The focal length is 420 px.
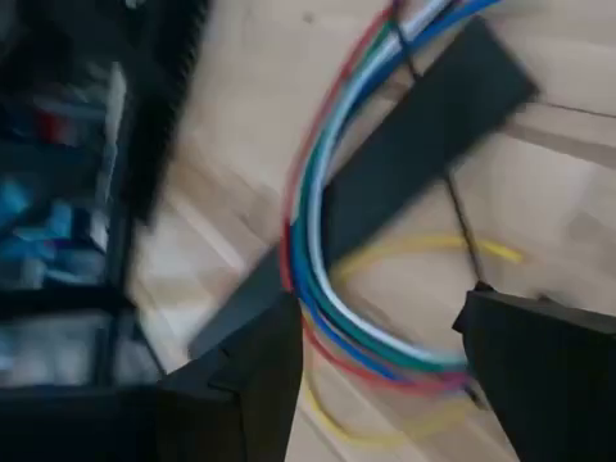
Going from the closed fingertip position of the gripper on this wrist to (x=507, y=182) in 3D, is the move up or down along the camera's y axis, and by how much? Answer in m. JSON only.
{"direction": "up", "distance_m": 0.042}

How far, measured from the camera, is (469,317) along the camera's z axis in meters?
0.095

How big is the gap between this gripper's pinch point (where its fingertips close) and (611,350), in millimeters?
58

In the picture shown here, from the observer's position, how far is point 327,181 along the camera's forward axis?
0.280 m

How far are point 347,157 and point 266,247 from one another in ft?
0.366

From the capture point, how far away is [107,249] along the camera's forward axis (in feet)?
1.952

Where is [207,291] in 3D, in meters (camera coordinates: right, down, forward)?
(-0.099, 0.061, 0.421)

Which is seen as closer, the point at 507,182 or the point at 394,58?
the point at 507,182

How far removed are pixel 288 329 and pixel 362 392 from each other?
0.194 m

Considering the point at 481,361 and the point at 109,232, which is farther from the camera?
the point at 109,232

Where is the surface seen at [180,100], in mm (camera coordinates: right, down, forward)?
(-140, -144, 473)

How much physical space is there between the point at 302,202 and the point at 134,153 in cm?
33.1

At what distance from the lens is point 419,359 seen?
0.221m

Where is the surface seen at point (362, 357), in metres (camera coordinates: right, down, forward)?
(0.034, 0.079, 0.255)

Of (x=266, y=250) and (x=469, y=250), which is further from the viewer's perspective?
(x=266, y=250)

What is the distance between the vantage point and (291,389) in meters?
0.092

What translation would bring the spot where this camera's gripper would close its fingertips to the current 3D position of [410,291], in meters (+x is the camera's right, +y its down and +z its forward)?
(0.037, 0.015, 0.121)

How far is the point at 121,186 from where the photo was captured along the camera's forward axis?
21.84 inches

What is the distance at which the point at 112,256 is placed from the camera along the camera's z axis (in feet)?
1.942

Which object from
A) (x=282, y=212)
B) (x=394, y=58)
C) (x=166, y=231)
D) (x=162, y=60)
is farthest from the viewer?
(x=166, y=231)

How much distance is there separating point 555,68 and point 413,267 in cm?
11.7

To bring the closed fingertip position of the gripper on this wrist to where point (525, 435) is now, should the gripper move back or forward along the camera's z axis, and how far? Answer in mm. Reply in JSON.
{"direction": "back", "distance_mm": 37}

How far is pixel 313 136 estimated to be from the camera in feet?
0.967

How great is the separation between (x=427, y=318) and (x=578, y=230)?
8.8cm

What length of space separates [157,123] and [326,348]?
35.5cm

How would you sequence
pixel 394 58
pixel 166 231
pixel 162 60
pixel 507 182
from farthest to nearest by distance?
pixel 166 231 > pixel 162 60 > pixel 394 58 > pixel 507 182

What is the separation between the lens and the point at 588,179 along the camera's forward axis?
0.521 feet
